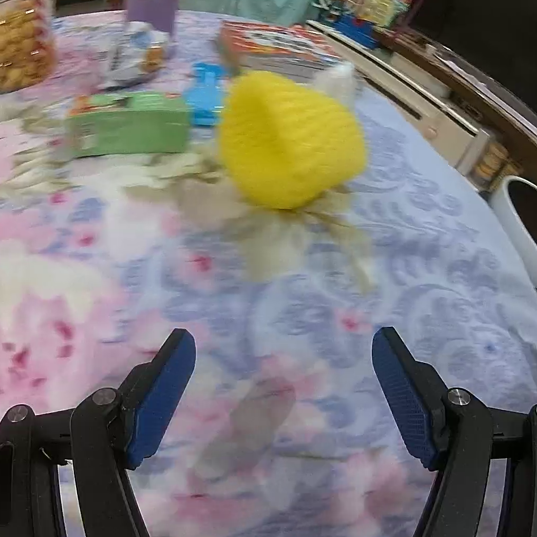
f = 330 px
the yellow bag physical width: 86 mm
depth to the yellow bag: 151 mm
